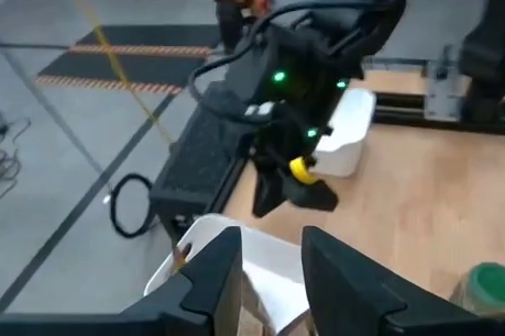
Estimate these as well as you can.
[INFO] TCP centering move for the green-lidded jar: Right by 21.6 cm / down by 14.1 cm.
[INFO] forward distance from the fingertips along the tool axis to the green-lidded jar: 17.0 cm.
